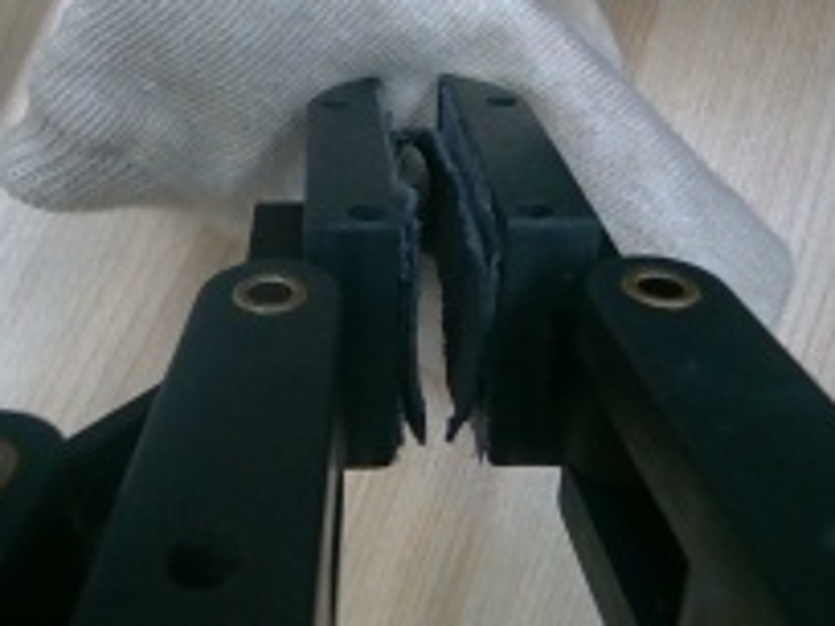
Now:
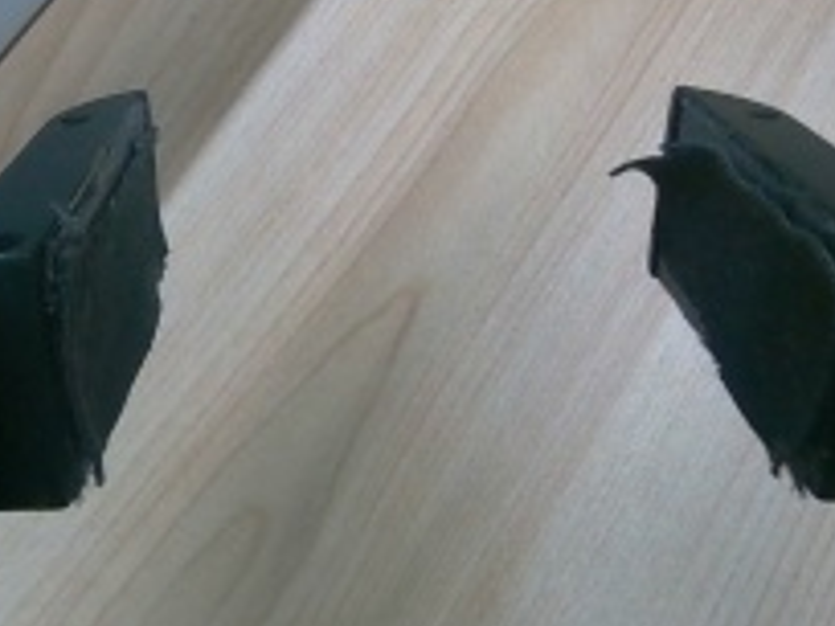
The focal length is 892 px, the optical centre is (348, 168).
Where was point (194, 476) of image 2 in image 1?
out of view
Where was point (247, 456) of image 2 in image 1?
out of view
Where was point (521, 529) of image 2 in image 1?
out of view
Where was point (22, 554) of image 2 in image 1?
out of view
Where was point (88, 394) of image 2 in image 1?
on the gripper
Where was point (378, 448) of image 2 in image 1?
out of view
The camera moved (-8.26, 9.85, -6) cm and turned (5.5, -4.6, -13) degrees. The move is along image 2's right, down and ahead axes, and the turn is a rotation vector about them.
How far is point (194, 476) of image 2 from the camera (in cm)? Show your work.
Match in image 1: out of view, so can't triangulate
Depth ≈ 15.9 cm
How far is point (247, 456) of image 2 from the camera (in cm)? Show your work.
Match in image 1: out of view, so can't triangulate
Depth ≈ 16.0 cm
